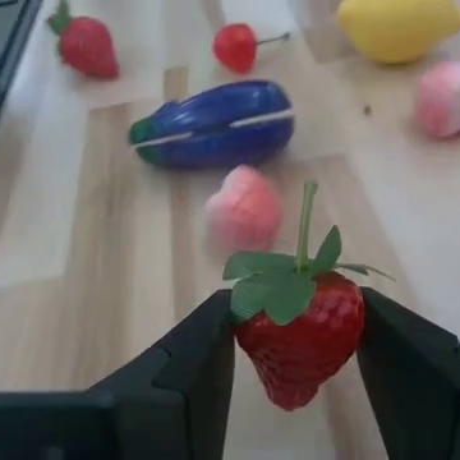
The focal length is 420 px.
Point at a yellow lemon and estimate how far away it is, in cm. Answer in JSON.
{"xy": [399, 26], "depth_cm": 19.9}
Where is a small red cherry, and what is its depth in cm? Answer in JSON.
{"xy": [235, 46], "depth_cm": 22.3}
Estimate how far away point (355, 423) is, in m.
0.119
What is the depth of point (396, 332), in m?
0.077
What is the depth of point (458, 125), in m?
0.177
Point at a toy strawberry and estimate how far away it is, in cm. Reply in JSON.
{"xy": [299, 335], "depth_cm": 9.0}
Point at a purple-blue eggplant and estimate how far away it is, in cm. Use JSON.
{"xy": [212, 124], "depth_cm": 17.1}
